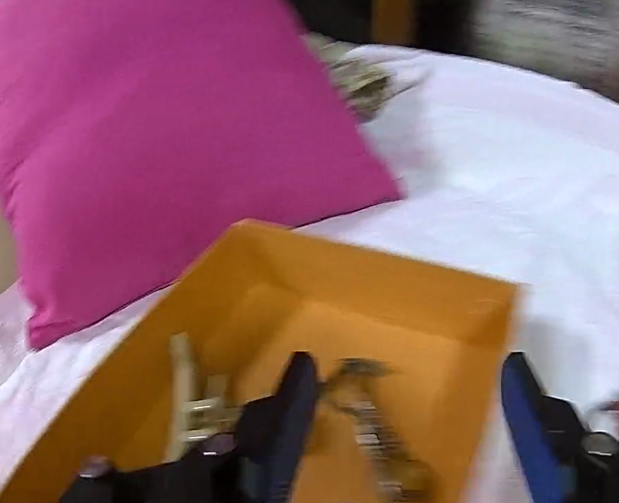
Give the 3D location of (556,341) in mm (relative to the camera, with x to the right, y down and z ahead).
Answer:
(160, 61, 247)

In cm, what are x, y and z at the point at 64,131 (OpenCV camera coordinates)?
(-19.1, -8.8, 28.0)

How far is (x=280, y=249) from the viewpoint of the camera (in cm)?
29.3

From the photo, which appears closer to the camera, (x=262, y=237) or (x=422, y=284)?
(x=422, y=284)

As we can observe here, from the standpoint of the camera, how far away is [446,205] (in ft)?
1.37

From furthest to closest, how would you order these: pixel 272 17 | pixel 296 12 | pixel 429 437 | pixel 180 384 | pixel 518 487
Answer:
pixel 296 12 > pixel 272 17 > pixel 180 384 > pixel 429 437 > pixel 518 487

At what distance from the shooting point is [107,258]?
29.9cm

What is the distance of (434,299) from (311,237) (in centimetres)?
8.5

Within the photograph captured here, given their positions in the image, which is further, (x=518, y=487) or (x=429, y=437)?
(x=429, y=437)

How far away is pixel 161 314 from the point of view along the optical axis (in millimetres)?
250

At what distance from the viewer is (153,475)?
74 mm

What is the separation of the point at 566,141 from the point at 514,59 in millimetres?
523

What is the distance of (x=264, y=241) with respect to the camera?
29.6cm

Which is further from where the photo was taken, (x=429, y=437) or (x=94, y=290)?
(x=94, y=290)

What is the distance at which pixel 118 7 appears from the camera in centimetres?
31.6

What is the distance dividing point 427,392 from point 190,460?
0.19 m

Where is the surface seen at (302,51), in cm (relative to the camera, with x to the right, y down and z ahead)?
(-1.5, -20.6, 41.7)

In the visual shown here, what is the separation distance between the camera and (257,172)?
35.2 centimetres

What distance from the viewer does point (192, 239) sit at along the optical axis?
1.074 feet

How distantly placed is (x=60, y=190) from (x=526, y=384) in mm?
310

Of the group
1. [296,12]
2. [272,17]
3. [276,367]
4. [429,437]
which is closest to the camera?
[429,437]

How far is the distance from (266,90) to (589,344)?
1.086ft

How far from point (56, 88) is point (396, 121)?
389 millimetres
